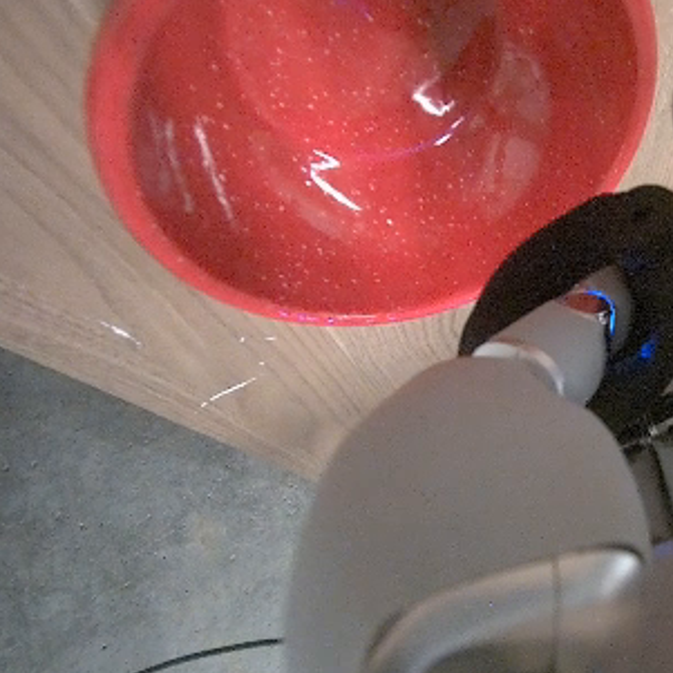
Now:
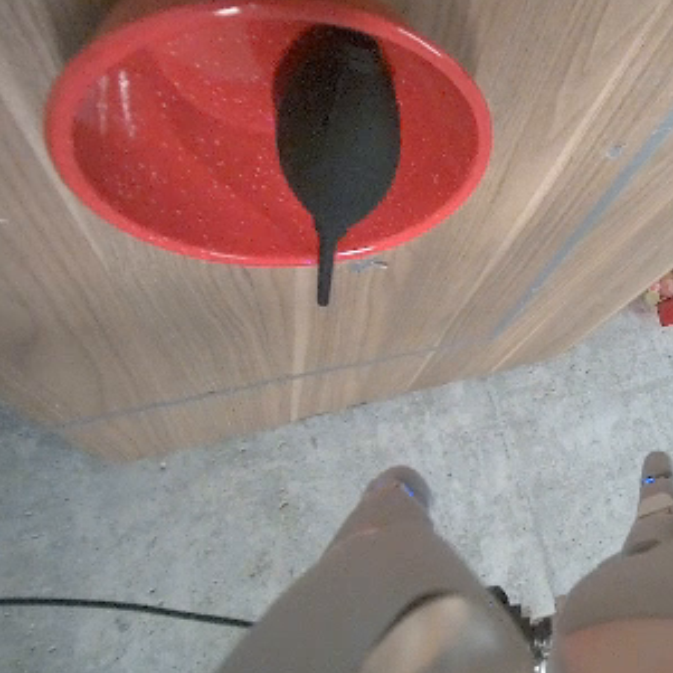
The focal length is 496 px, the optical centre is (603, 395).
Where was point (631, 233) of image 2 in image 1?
out of view
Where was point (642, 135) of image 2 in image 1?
out of view
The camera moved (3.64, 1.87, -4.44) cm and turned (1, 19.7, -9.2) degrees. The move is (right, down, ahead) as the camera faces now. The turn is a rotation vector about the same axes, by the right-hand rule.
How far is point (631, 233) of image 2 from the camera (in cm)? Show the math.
Same point in image 1: out of view, so can't triangulate
Depth by eye ≈ 57.9 cm
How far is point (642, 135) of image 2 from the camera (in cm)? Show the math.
Same point in image 1: out of view, so can't triangulate
Depth by eye ≈ 39.4 cm
